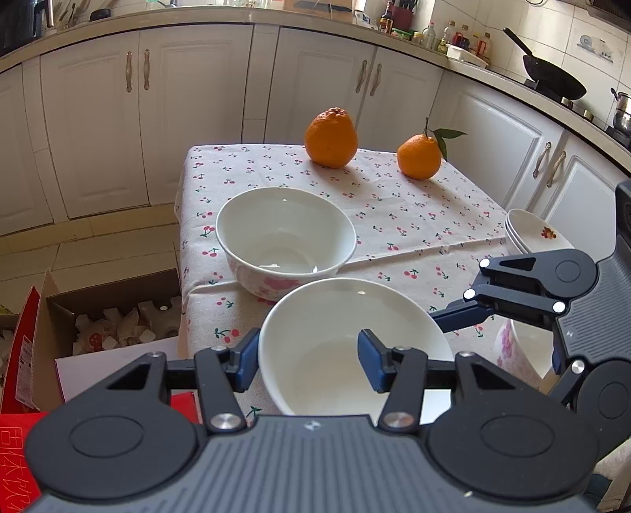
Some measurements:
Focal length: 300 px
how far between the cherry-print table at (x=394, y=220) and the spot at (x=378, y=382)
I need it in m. My estimate is 0.298 m.
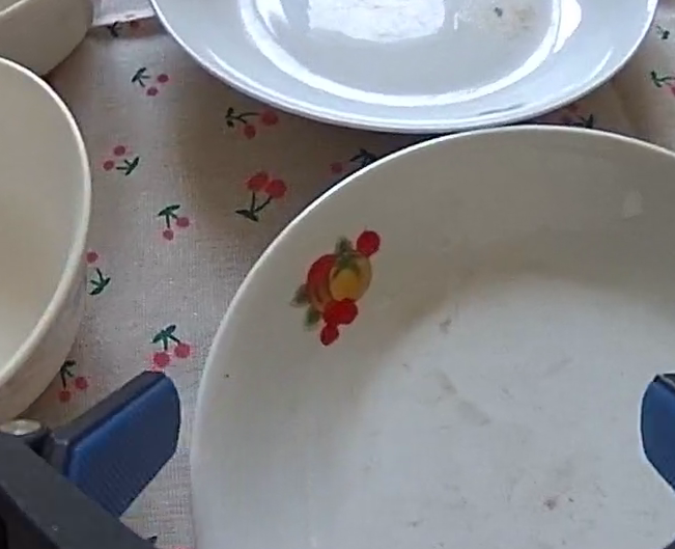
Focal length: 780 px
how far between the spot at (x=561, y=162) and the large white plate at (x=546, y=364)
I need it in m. My estimate is 0.057 m.
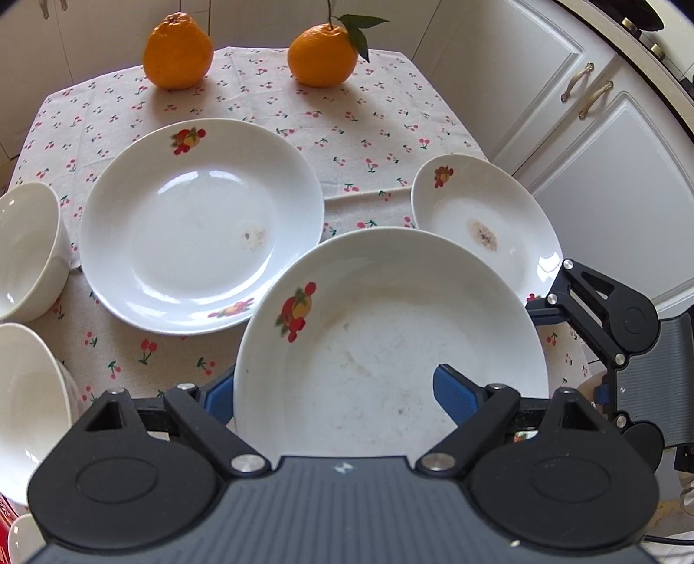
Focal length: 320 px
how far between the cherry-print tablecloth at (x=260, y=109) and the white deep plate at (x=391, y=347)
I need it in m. My estimate is 0.281 m.
